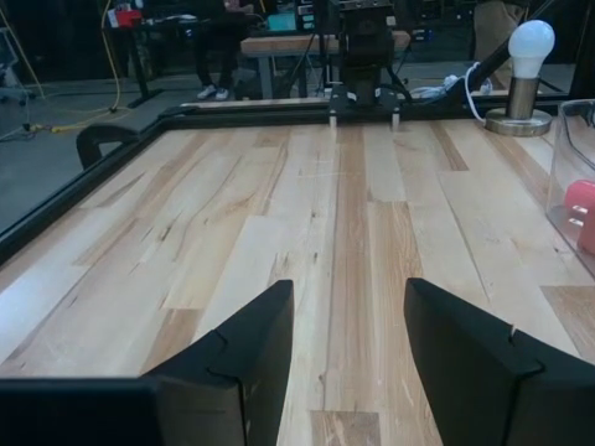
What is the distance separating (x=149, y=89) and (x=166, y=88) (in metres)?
0.200

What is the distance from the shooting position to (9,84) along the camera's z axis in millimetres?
4752

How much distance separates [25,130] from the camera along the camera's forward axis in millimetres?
4028

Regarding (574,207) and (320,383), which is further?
(574,207)

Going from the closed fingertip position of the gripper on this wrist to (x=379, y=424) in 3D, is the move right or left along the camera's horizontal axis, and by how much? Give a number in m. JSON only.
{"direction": "right", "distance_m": 0.033}

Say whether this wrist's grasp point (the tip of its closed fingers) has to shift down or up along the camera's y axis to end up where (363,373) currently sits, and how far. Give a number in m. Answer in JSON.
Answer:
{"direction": "down", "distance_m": 0.080}

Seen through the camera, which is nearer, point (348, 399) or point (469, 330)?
point (469, 330)

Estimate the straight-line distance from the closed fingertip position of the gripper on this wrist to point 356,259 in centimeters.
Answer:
26.5

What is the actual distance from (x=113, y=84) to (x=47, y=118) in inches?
38.55

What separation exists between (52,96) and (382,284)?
575.8 centimetres

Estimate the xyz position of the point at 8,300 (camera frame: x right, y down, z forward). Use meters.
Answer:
(-0.256, 0.069, 0.365)

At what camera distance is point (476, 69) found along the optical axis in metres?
0.662

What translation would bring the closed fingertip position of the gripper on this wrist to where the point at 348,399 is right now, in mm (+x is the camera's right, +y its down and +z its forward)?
(17, 90, 139)

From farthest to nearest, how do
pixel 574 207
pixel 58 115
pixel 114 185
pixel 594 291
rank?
pixel 58 115 > pixel 114 185 > pixel 574 207 > pixel 594 291

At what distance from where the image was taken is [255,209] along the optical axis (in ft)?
1.549

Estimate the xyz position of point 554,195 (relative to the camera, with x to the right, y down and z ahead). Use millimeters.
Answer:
(272, -29, 408)

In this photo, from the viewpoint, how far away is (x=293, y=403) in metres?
0.250

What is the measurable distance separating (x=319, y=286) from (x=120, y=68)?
541.7cm

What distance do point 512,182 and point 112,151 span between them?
57.5 cm

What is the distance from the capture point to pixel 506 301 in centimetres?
30.7

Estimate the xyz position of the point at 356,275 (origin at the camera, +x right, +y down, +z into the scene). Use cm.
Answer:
(5.2, 4.6, 35.1)

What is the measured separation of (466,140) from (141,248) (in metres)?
0.486

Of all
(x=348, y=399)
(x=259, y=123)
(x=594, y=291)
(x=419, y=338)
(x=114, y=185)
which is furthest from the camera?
(x=259, y=123)

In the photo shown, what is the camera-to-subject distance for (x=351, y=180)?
518 millimetres

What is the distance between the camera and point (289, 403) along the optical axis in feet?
0.820

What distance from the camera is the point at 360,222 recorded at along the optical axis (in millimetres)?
427

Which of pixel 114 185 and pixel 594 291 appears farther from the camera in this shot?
pixel 114 185
